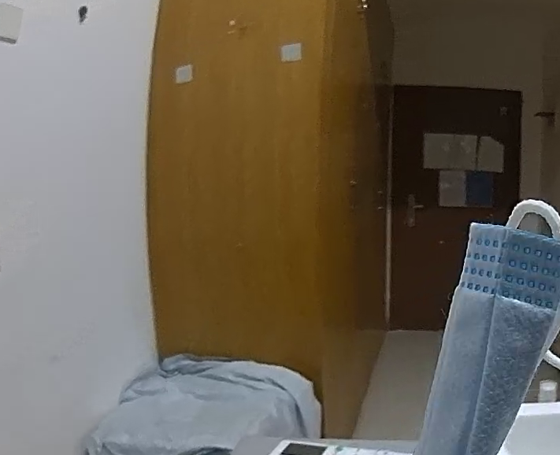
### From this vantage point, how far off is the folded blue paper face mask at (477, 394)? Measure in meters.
Close to 0.07 metres.

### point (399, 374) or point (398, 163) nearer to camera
Point (399, 374) is nearer.

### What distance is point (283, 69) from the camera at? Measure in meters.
Depth: 1.46 metres.

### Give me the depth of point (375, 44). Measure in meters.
Roughly 2.65 metres from the viewpoint.

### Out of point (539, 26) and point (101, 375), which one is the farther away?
Point (539, 26), it's more distant.

